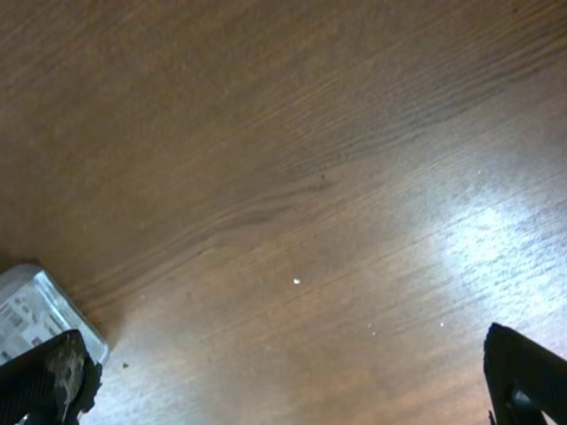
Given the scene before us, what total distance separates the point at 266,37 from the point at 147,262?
0.643 ft

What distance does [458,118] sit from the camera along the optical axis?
272 mm

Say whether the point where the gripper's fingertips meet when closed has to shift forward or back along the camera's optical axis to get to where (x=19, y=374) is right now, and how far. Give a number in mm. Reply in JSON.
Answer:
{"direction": "back", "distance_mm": 27}

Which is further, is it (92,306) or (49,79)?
(92,306)

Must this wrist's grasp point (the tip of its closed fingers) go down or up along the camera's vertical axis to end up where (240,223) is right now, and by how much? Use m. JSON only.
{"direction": "up", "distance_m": 0.026}

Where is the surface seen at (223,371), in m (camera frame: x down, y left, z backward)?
(0.147, 0.055, -0.354)

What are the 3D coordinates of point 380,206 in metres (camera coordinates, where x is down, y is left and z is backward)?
(-0.005, -0.074, -0.295)

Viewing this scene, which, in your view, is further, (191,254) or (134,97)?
(191,254)

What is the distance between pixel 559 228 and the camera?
0.993ft

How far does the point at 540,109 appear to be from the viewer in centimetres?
27.0

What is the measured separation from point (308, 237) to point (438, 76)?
148 mm

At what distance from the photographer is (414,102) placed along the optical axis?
0.267m

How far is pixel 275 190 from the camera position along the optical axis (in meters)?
0.290

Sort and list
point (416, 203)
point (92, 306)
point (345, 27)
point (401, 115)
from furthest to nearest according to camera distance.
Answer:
point (92, 306), point (416, 203), point (401, 115), point (345, 27)

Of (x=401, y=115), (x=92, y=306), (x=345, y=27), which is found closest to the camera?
(x=345, y=27)

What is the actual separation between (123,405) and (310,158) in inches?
11.89

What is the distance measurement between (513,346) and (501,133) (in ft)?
0.776

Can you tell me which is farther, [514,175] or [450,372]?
[450,372]

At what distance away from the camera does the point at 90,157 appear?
0.915 feet

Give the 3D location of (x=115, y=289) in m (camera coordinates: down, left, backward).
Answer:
(0.066, 0.143, -0.321)

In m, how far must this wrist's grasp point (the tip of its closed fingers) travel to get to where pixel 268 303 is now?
0.236

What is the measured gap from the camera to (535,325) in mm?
336

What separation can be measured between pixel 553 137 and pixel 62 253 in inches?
15.18

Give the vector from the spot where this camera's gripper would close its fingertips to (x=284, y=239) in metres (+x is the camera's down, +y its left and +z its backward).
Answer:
(-0.013, -0.003, -0.210)

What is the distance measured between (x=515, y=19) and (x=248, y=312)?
0.946 ft

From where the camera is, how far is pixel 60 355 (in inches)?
3.09

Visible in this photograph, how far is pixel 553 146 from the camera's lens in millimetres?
279
